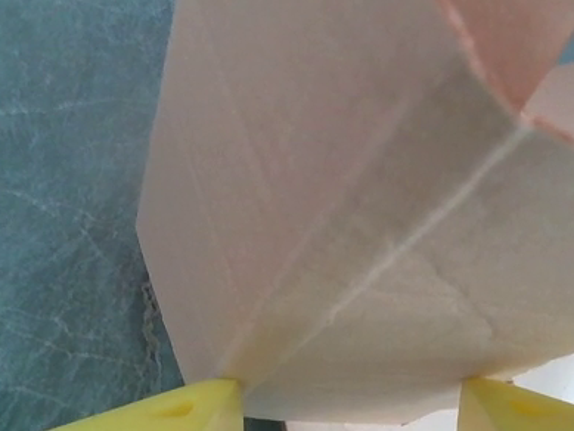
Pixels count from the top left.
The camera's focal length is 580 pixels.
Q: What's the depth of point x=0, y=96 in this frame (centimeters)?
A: The camera sees point x=0, y=96 at a depth of 13.1 centimeters.
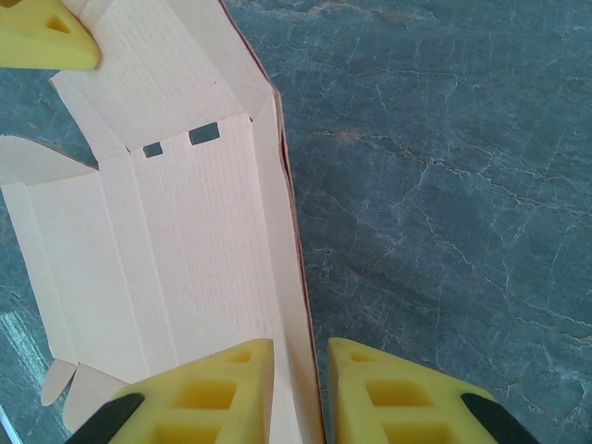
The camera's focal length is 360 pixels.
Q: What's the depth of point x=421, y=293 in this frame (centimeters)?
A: The camera sees point x=421, y=293 at a depth of 23.6 centimeters.
